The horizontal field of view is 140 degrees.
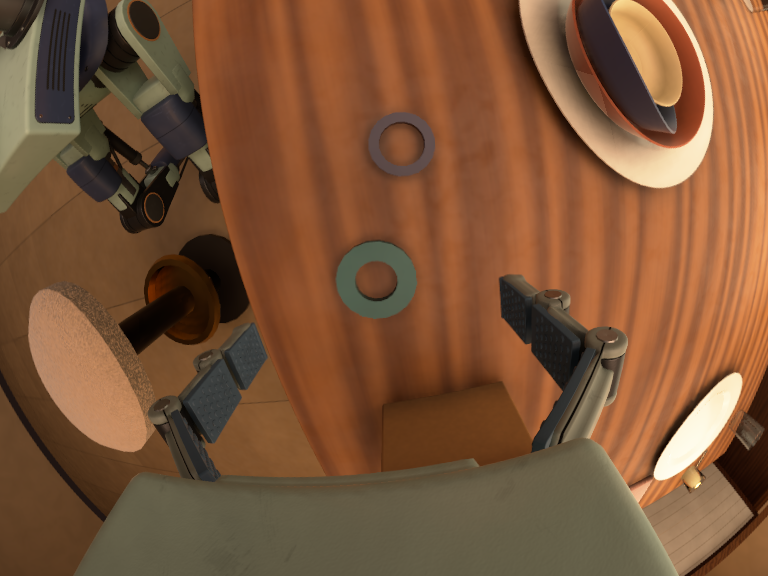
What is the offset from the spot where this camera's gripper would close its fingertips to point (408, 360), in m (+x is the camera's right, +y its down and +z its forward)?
(0.028, 0.052, 0.126)

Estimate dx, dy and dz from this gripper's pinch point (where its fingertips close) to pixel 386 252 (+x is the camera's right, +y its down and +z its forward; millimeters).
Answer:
(6, -47, 83)

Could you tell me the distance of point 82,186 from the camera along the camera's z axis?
42.0 cm

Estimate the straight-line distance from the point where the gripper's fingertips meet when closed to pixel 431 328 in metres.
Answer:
0.13

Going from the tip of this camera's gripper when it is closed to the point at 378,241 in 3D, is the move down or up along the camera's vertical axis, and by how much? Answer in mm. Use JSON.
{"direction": "up", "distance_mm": 55}

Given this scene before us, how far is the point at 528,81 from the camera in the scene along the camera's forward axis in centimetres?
20.9

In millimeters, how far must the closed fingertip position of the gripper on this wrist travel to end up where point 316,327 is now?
130

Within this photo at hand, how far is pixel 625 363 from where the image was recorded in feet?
0.99

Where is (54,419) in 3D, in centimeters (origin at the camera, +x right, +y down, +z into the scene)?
(-307.1, 122.6, 155.3)

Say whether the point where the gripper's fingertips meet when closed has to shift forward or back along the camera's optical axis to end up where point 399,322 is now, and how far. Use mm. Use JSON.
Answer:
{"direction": "forward", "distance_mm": 113}

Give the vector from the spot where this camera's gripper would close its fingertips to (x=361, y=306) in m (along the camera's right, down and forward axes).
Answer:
(-0.015, -0.002, 0.099)

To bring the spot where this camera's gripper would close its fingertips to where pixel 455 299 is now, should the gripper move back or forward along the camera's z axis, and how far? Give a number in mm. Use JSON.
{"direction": "forward", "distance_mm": 105}

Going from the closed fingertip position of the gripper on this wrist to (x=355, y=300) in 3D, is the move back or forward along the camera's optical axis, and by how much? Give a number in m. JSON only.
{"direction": "forward", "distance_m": 0.097}

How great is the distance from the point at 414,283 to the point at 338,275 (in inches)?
2.51

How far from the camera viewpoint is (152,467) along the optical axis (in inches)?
61.95

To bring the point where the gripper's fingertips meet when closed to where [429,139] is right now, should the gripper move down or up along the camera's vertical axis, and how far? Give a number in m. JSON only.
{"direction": "up", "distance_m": 0.133}

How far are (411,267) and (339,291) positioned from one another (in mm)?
64

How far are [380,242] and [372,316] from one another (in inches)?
2.57

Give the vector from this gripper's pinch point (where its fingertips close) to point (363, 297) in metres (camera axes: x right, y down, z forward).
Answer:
(-0.013, -0.010, 0.096)

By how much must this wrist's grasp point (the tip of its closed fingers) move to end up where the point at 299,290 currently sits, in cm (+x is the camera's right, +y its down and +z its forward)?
(-7.1, -1.6, 10.3)
